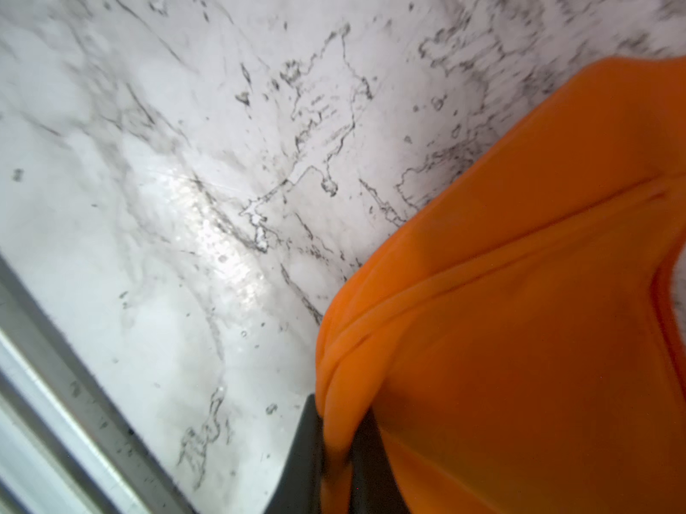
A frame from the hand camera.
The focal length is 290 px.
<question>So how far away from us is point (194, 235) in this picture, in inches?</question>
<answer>3.7 in</answer>
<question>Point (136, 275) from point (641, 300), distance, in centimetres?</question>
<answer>16.8 cm</answer>
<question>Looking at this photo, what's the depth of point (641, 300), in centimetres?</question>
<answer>9.6 cm</answer>
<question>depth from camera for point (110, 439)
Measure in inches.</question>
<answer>4.2 in</answer>
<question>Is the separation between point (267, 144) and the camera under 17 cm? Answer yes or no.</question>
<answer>Yes</answer>
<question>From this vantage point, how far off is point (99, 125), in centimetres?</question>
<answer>8.8 cm</answer>
